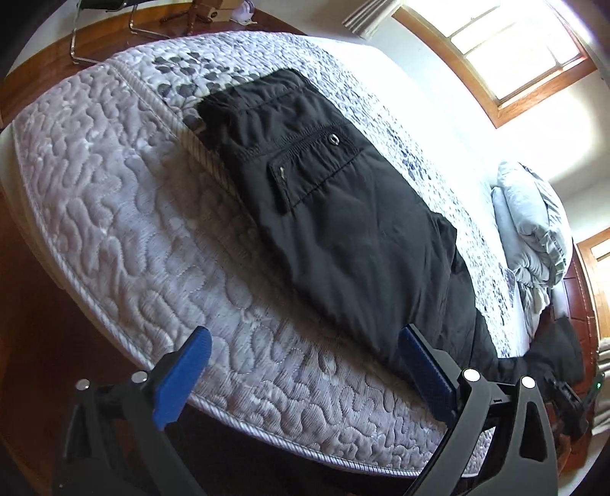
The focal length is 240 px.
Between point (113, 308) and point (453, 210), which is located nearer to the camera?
point (113, 308)

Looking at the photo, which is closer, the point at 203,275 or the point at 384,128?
the point at 203,275

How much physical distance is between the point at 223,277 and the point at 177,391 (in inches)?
4.38

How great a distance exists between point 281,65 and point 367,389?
530 millimetres

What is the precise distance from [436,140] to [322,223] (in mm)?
947

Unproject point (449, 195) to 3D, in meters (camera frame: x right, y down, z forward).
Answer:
(0.443, -0.198, 0.599)

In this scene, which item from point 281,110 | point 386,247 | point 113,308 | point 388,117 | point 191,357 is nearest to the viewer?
point 191,357

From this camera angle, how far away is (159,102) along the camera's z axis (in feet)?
0.568

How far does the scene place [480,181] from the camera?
3.457ft

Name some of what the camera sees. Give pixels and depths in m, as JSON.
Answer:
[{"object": "quilted bed", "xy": [126, 214], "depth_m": 0.139}]

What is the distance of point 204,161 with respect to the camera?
0.629 feet

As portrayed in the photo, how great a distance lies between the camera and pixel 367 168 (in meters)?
0.238

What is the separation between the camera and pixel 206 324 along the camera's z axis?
0.155 meters

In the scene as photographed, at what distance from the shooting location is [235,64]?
0.841 feet

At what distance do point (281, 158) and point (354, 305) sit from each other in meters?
0.140

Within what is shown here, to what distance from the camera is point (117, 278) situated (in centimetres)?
12.6

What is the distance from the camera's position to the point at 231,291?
0.174 meters

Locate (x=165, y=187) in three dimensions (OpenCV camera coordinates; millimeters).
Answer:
(-116, -60, 164)
